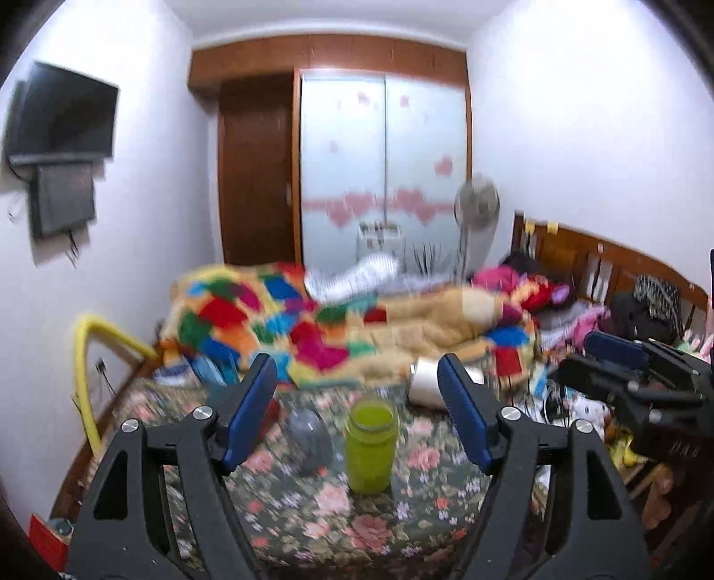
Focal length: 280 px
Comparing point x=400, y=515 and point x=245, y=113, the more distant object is point x=245, y=113.
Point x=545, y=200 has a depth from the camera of 4.4 ft.
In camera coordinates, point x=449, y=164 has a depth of 7.1 ft.
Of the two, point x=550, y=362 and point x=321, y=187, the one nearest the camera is point x=550, y=362.
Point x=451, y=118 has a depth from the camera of 6.6 ft.
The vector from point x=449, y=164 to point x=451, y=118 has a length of 1.5 ft.
